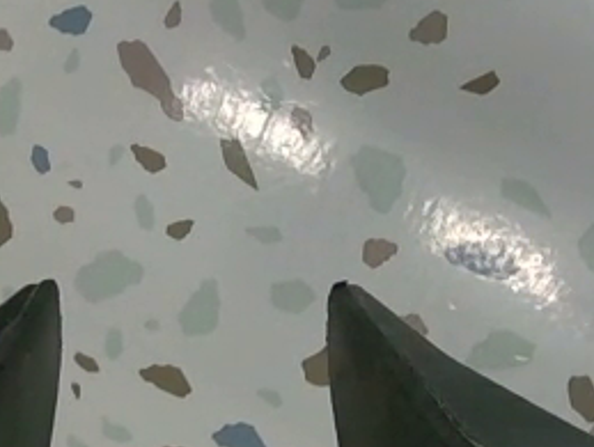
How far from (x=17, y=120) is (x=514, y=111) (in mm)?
163

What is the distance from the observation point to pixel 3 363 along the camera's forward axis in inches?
4.06

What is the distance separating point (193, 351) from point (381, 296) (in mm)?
68

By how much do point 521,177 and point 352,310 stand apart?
0.14 m

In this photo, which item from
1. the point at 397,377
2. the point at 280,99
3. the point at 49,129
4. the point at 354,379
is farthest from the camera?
the point at 49,129

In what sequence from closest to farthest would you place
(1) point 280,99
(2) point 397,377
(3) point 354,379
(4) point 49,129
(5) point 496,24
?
(2) point 397,377 → (3) point 354,379 → (5) point 496,24 → (1) point 280,99 → (4) point 49,129

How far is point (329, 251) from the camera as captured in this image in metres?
0.28

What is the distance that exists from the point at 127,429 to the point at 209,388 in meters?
0.04

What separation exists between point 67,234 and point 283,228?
3.11 inches

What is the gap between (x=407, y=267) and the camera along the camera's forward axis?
0.27 metres

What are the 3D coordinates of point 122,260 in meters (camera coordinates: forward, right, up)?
(0.302, -0.059, -0.012)

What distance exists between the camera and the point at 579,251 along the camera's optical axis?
0.835 ft

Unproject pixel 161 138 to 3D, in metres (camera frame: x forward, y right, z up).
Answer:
(0.286, -0.044, 0.027)

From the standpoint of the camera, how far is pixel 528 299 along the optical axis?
0.26m

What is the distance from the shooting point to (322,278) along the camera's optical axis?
0.919 feet

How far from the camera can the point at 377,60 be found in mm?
259

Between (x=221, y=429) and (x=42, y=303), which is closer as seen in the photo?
(x=42, y=303)

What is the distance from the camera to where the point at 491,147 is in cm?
25.5

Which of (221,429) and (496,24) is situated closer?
(496,24)

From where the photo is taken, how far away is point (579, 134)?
0.811 ft

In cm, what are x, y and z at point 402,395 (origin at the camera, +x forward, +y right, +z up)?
(10.0, 1.1, -1.9)

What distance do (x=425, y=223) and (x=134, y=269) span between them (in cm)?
9.9

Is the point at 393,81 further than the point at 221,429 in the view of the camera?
No
